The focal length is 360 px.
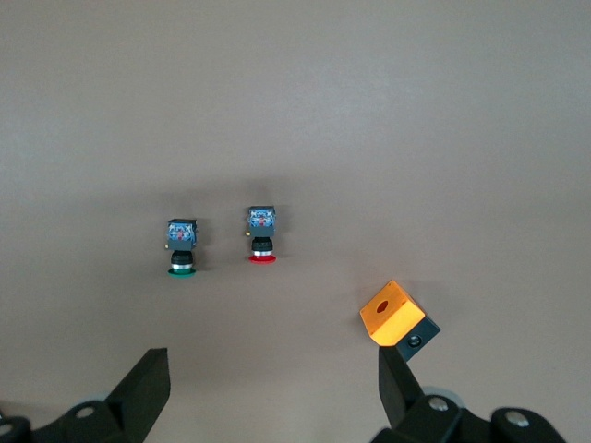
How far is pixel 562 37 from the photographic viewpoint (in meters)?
0.47

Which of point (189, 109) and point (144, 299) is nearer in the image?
point (189, 109)

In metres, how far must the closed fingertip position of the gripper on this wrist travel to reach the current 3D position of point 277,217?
0.35

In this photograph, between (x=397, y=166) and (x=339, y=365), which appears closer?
(x=397, y=166)

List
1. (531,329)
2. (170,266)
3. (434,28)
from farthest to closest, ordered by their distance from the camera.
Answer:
1. (531,329)
2. (170,266)
3. (434,28)

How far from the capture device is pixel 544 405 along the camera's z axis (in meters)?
0.59

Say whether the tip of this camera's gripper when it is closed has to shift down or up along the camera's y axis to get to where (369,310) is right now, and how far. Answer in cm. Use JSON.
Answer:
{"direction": "down", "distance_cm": 6.8}

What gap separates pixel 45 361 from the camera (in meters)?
0.55

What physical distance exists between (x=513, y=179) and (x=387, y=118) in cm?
20.5

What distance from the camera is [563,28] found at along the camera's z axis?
463 millimetres

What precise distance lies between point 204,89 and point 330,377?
46.7cm

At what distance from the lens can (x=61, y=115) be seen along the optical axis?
0.47 metres

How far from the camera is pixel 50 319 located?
0.53 m

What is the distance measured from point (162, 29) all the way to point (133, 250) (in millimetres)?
300

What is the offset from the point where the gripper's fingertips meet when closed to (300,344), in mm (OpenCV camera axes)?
(16, 130, 391)

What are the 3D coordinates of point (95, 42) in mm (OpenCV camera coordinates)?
(-258, -230, 451)

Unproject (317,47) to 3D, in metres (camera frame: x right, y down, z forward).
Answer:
(0.025, -0.227, 0.460)

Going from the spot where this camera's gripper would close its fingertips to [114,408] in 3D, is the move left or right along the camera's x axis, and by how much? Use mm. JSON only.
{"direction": "left", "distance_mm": 48}

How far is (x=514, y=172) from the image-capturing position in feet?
1.65

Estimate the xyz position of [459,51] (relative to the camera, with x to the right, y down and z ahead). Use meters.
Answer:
(0.213, -0.226, 0.466)

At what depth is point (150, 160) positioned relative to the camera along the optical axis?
486 mm

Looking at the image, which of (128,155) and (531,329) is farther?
(531,329)

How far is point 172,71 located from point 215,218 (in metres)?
0.20

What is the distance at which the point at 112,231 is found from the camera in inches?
19.93

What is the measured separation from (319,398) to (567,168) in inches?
20.05

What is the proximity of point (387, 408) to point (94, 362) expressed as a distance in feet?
1.85

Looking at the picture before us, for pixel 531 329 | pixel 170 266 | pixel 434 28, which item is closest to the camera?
pixel 434 28
